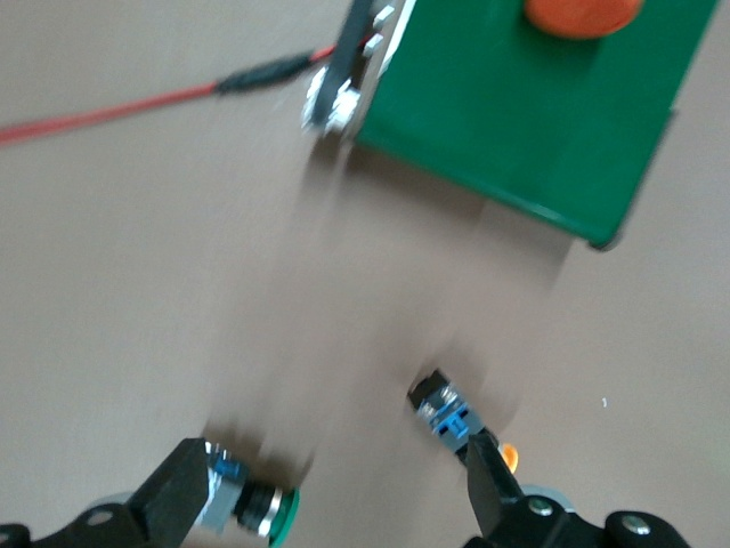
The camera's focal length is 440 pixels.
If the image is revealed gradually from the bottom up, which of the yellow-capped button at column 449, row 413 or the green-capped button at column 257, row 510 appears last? The yellow-capped button
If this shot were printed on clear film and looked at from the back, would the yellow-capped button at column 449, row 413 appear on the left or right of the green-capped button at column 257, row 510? Left
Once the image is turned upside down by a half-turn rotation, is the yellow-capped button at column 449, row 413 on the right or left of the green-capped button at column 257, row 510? Left
